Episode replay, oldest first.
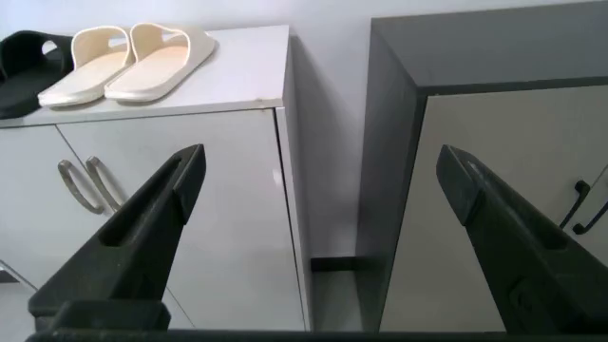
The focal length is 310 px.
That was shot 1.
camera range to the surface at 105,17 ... 0.50 m
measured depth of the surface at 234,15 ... 0.51 m
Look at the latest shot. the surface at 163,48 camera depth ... 0.46 m
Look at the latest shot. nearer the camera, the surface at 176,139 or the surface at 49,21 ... the surface at 176,139
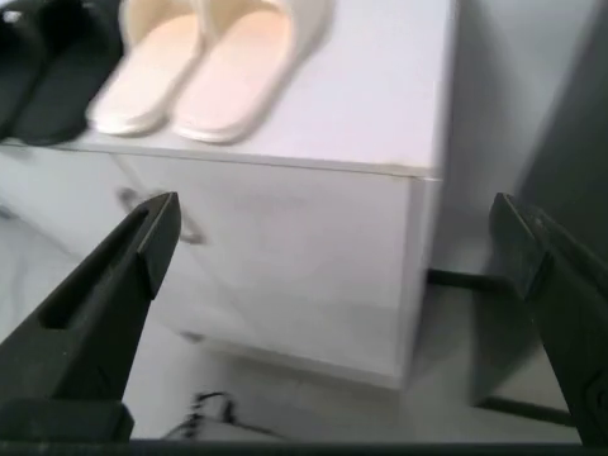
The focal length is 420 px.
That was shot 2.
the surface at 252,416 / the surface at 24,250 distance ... 0.76 m
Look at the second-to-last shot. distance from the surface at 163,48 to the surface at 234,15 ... 0.13 m
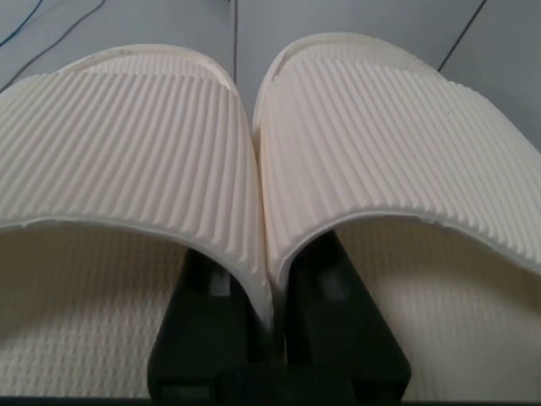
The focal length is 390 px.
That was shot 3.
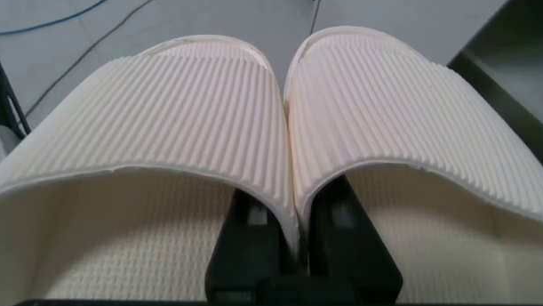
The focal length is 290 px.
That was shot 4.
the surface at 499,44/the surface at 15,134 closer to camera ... the surface at 15,134
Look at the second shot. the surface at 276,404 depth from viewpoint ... 0.87 m
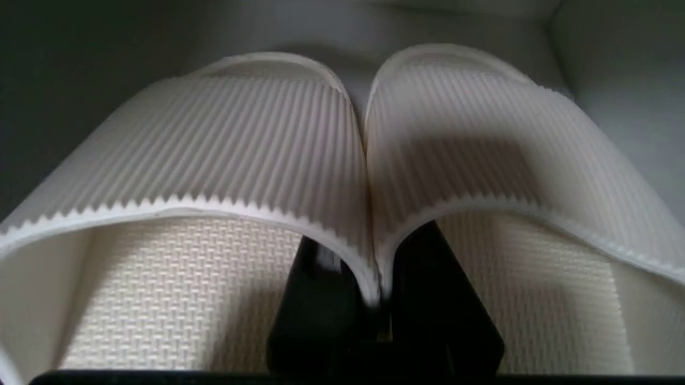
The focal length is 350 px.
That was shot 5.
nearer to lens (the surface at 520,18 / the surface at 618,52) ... the surface at 618,52
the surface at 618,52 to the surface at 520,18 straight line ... 0.08 m
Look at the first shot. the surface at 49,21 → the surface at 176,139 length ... 0.34 m
